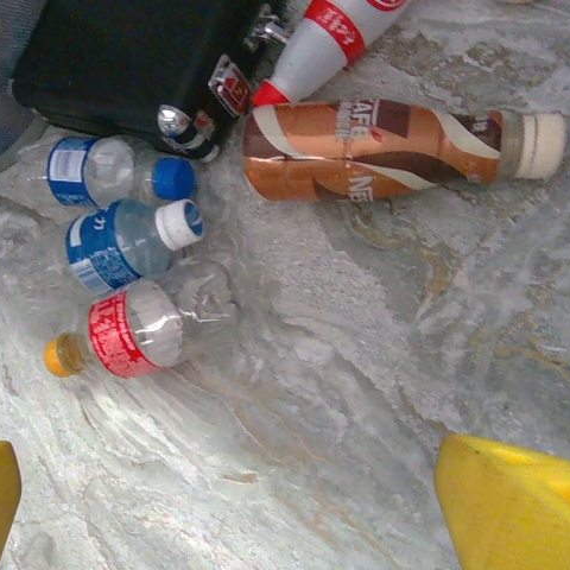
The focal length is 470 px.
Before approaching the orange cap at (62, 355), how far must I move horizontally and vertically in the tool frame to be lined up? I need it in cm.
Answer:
To line the gripper up with the orange cap at (62, 355) in its own frame, it should move 11.4 cm to the left and 11.4 cm down.
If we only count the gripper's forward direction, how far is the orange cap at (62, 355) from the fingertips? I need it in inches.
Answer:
The gripper's remaining advance to be level with the orange cap at (62, 355) is 8.2 in.
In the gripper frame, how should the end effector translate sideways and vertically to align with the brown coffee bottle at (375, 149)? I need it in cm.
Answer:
To line the gripper up with the brown coffee bottle at (375, 149) in its own frame, it should move 8.1 cm to the right and 3.3 cm up.
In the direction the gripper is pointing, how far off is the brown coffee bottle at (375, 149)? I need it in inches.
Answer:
Ignoring sideways offset, the brown coffee bottle at (375, 149) is ahead of the fingertips along the gripper's pointing direction by 7.2 in.
